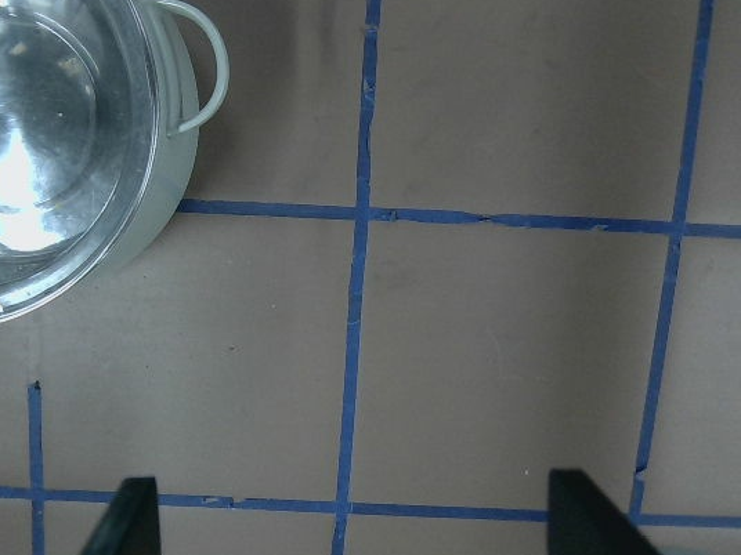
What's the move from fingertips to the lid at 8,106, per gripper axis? 18.5 centimeters to the left / 12.0 centimeters up / 23.3 centimeters forward
